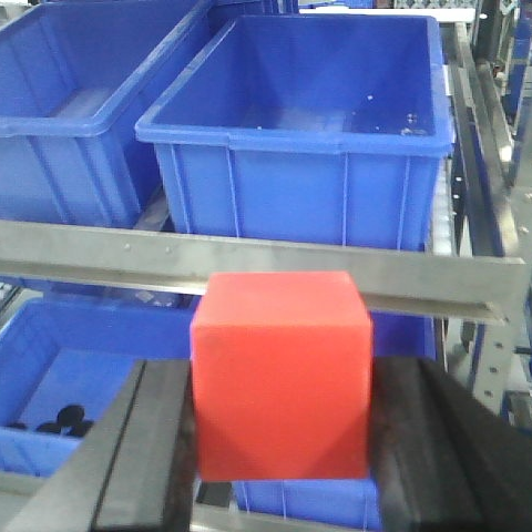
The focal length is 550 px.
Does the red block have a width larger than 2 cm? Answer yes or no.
Yes
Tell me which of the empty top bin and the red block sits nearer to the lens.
red block
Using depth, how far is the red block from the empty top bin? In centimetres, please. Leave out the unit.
56.6
